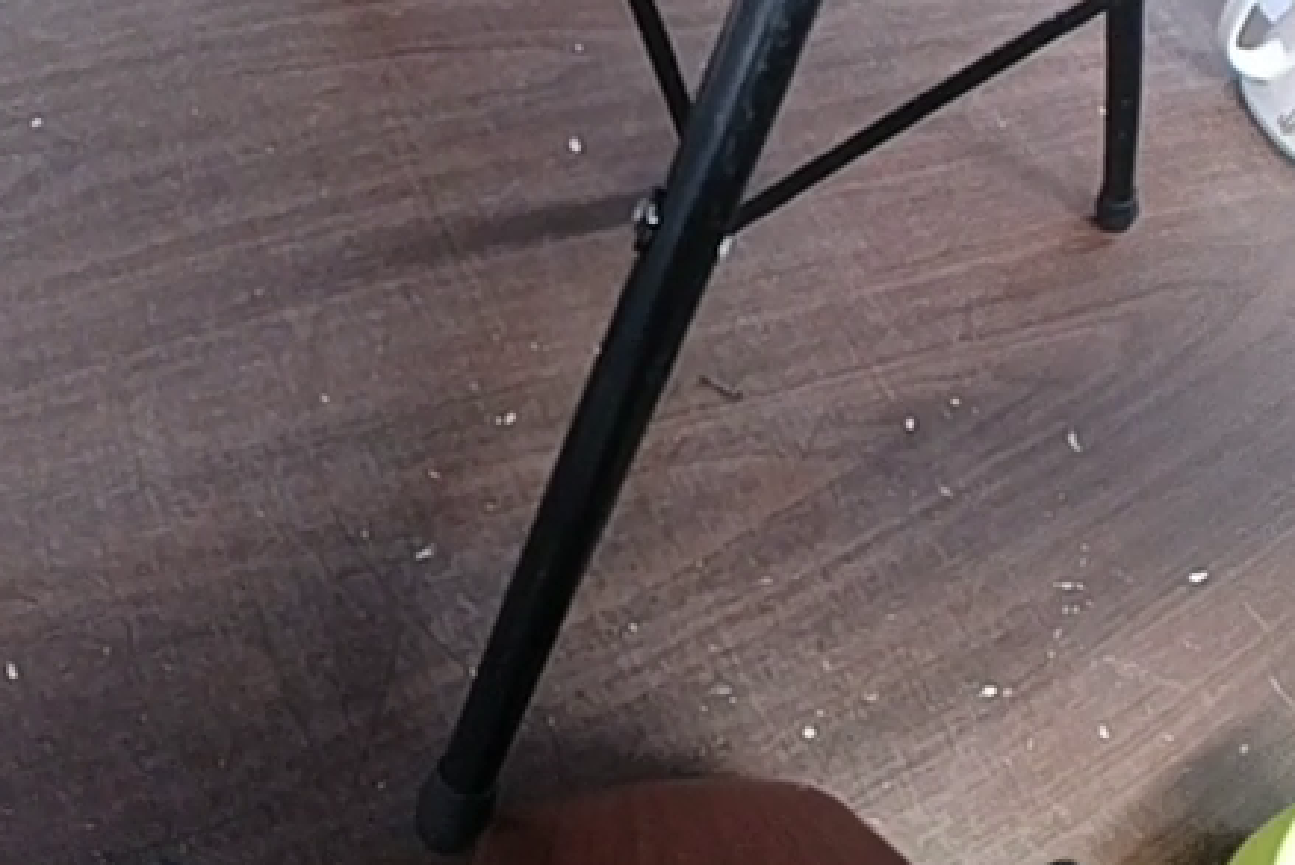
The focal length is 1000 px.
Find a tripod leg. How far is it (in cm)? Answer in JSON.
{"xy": [582, 509], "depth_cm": 18.3}
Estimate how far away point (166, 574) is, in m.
0.252
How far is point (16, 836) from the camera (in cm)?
21.2
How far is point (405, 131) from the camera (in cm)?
33.7
